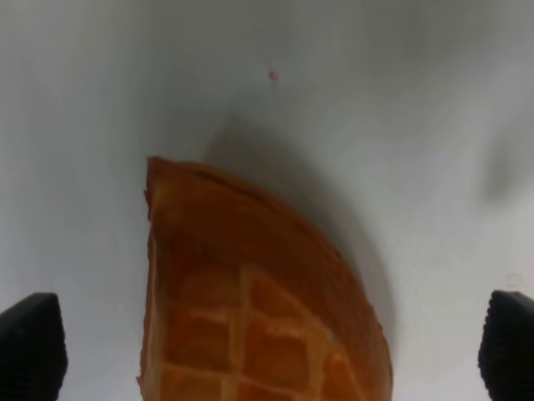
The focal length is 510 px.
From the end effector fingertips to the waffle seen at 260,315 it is 1.0 centimetres.
